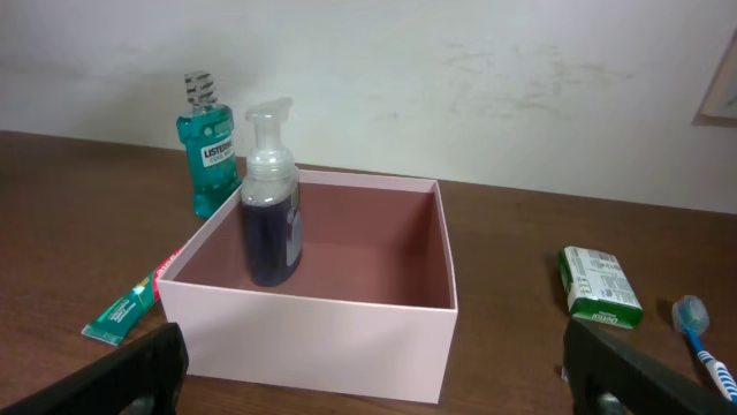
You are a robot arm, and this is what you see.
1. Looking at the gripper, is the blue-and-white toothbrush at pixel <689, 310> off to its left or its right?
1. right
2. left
1
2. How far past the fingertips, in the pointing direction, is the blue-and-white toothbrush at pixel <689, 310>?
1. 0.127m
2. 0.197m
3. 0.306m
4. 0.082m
2
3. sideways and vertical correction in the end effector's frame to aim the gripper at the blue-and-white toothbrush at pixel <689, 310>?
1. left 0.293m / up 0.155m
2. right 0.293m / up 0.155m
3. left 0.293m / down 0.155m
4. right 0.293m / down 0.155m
4
